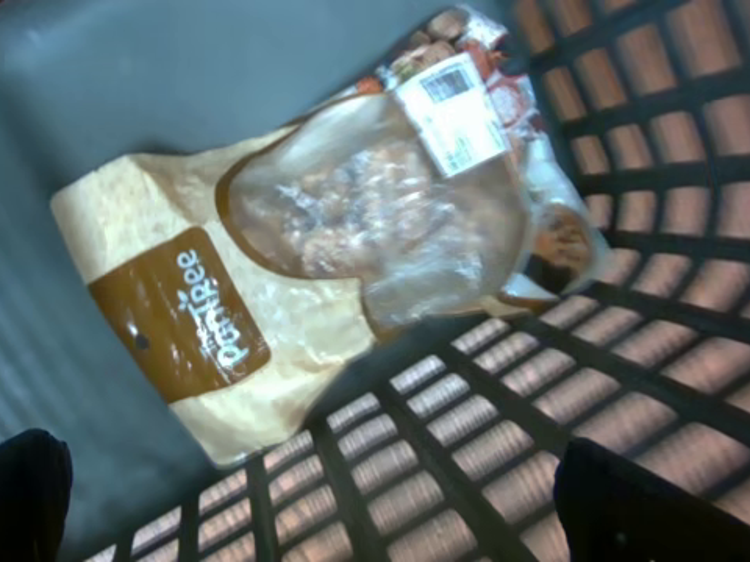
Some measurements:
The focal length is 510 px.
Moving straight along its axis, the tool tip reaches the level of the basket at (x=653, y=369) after 6.9 centimetres.
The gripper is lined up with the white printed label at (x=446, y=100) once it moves 6.0 centimetres to the right and 4.7 centimetres up.
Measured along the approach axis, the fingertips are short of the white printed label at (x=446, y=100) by 15.8 centimetres.
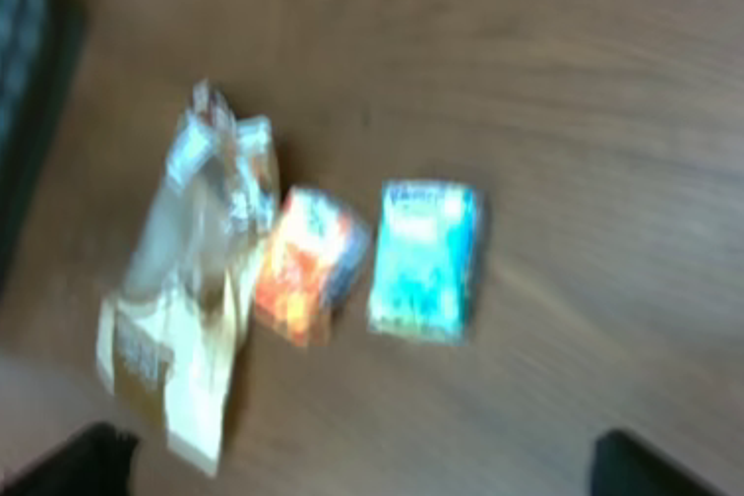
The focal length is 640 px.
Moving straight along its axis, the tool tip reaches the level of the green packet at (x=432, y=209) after 23.7 centimetres.
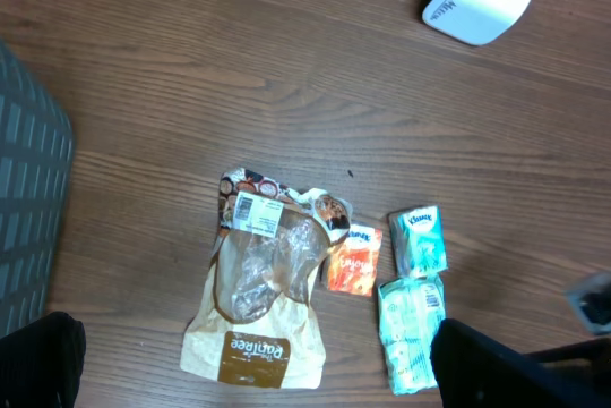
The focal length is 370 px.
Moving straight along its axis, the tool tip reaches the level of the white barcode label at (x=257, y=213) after 26.5 centimetres.
